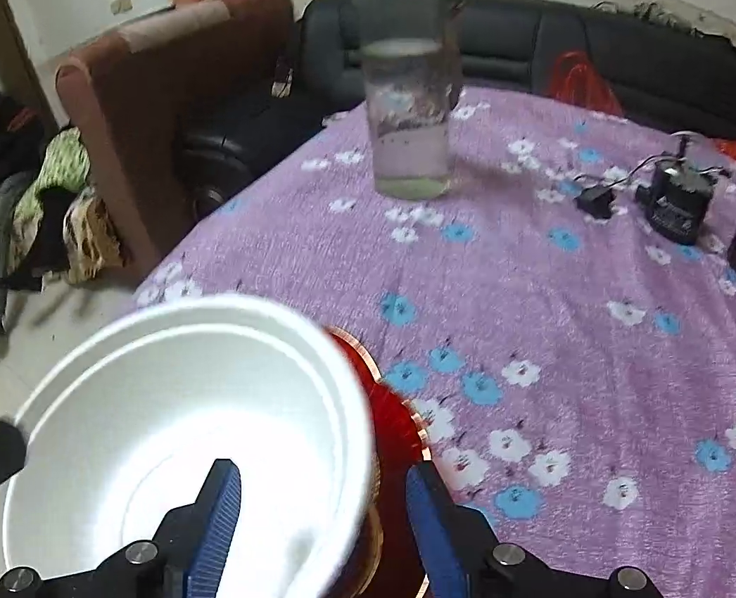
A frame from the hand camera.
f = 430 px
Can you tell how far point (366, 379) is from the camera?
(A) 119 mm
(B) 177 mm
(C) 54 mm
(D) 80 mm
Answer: (B)
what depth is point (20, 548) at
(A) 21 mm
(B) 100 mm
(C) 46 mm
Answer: (B)
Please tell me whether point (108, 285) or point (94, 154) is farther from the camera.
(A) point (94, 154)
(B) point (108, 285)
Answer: (B)
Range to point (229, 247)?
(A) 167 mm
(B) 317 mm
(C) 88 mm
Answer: (B)
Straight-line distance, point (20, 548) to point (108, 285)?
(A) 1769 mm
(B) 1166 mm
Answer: (A)
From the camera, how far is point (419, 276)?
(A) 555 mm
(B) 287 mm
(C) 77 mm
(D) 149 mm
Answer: (B)
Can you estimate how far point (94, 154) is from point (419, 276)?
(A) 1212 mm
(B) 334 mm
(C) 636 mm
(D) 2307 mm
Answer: (A)
